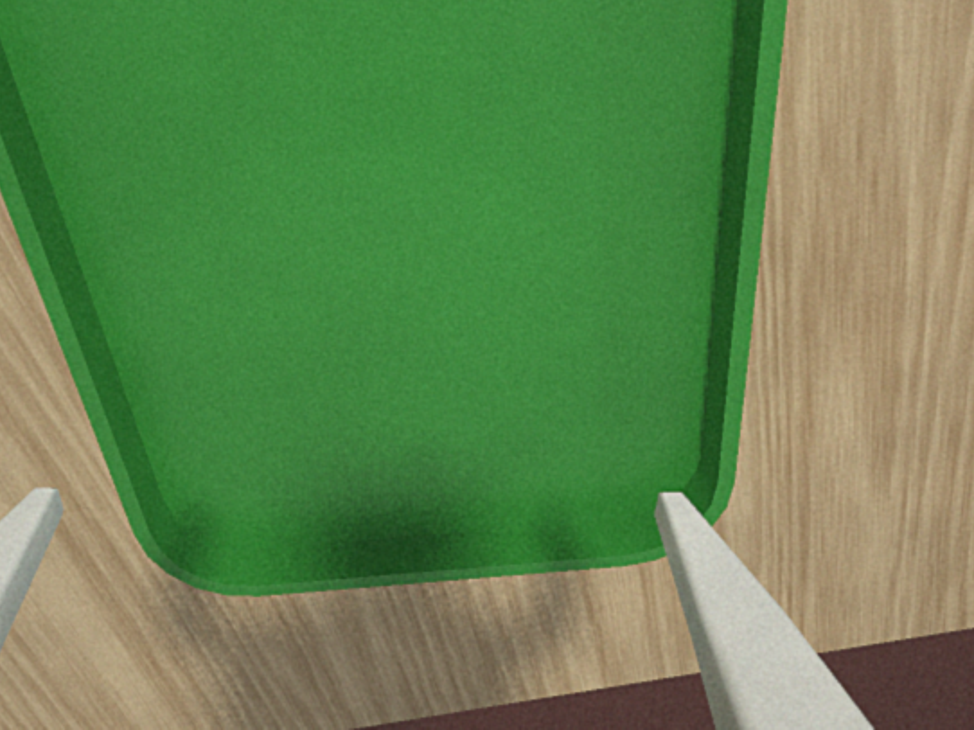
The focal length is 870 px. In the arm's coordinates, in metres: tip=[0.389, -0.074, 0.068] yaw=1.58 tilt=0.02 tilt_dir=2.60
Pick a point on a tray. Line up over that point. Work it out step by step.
Tray: pixel (380, 193)
Where the gripper would land: (377, 239)
Error right in the image ≈ 0.001 m
Error up in the image ≈ 0.014 m
Image right, in the arm's axes = (cos(yaw), sin(yaw)) = (cos(1.58), sin(1.58)) = (-0.009, 1.000)
Image up, in the arm's axes = (-sin(yaw), cos(yaw)) = (-1.000, -0.009)
Move = error right × image right + error up × image up = 0.001 × (-0.009, 1.000) + 0.014 × (-1.000, -0.009) = (-0.014, 0.001) m
Goal = tip + move = (0.389, -0.074) + (-0.014, 0.001) = (0.375, -0.073) m
Distance to move = √((-0.014)² + 0.001²) = 0.014 m
Lined up before the move (within 0.02 m)? 0.014 < 0.02, so yes
